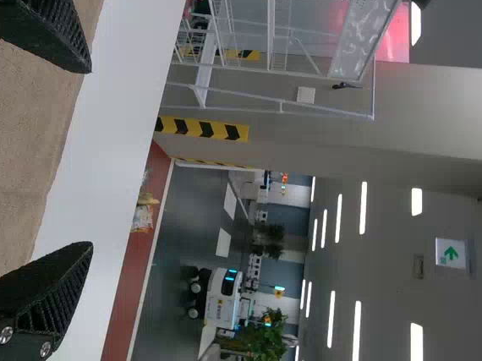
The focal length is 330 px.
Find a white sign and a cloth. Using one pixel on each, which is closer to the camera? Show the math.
White sign: at (451, 251), depth ~ 275.3 cm
Cloth: at (13, 99), depth ~ 30.6 cm
Compare the depths: 30.6 < 275.3
Closer: cloth
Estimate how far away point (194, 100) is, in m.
2.427
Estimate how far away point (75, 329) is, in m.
0.462
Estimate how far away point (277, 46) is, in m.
2.403
